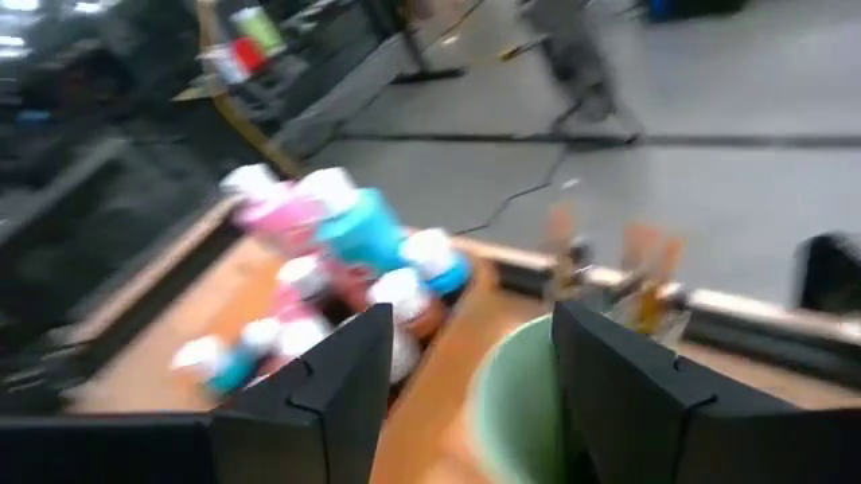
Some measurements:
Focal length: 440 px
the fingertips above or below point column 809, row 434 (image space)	Above.
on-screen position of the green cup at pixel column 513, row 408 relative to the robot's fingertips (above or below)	Below.
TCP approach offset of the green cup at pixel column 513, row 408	2.7in.
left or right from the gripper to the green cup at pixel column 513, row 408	Right.
